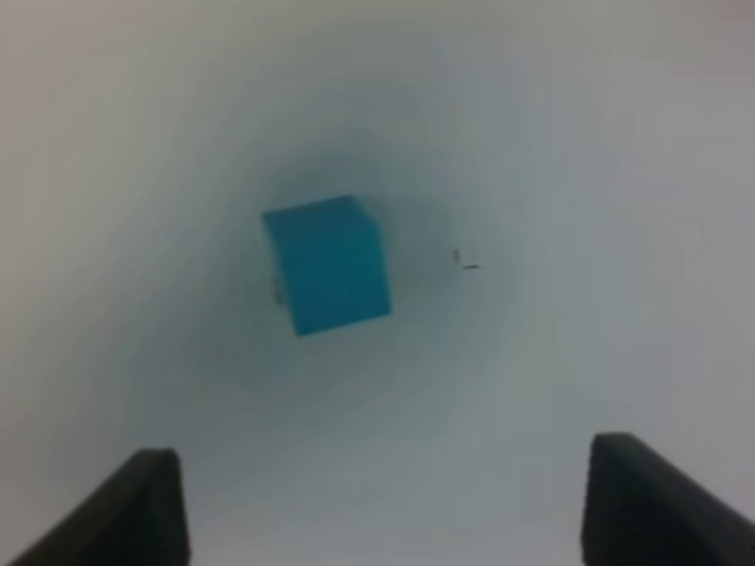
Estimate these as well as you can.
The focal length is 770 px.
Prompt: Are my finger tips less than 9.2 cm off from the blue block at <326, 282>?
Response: No.

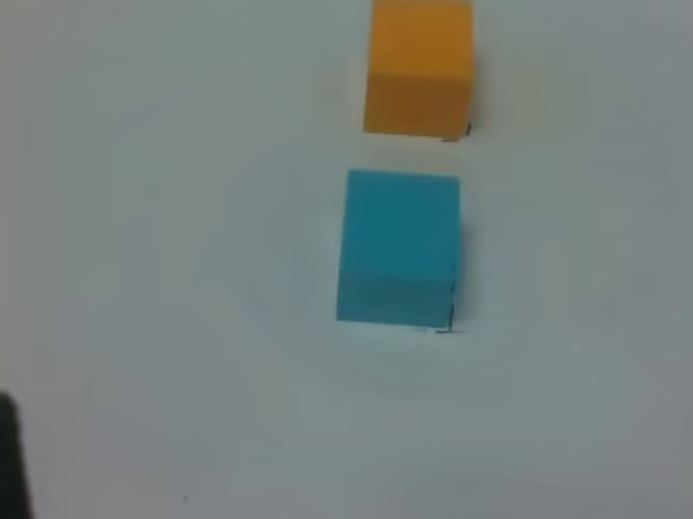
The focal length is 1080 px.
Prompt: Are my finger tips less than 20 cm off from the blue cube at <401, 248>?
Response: No.

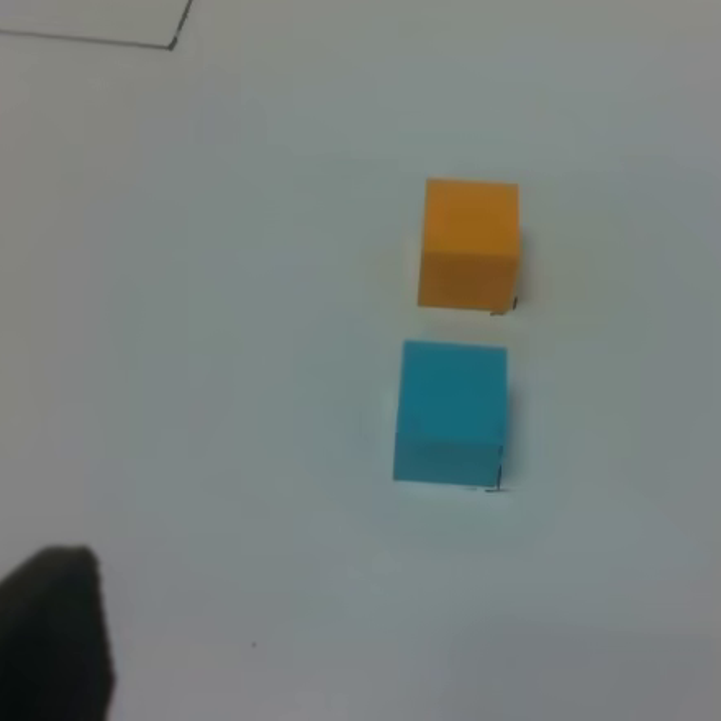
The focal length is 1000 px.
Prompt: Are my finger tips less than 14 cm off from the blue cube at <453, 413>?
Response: No.

